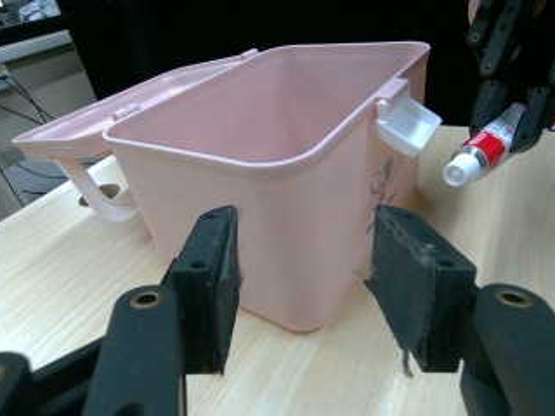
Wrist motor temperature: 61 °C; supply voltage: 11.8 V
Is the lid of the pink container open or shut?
Open

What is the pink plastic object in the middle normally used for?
Storing things

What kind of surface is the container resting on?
It is resting on a light-coloured tabletop with a wood-grain look.

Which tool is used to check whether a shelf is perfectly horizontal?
A spirit level

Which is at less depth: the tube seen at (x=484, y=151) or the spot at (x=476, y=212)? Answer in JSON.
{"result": "tube seen at (x=484, y=151)"}

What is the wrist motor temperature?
61 °C

